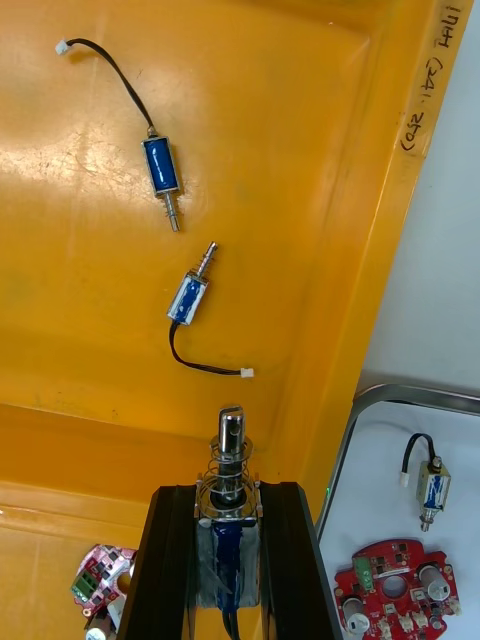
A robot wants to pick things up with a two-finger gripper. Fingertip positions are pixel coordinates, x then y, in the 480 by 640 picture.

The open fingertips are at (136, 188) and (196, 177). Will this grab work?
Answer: Yes

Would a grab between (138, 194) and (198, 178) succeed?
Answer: Yes

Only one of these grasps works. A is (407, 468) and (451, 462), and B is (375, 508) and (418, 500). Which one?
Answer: A

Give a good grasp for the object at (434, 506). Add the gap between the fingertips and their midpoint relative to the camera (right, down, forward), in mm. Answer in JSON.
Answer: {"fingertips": [[401, 491], [451, 492]], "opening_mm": 38, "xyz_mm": [143, 132, 283]}

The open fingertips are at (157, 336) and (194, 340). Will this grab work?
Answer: Yes

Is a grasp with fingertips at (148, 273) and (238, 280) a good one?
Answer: Yes

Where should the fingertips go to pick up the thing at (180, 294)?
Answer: [[154, 295], [216, 310]]

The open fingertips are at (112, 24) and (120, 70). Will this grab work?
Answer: No

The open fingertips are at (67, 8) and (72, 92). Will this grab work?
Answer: Yes

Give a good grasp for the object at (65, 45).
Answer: [[71, 7], [89, 92]]

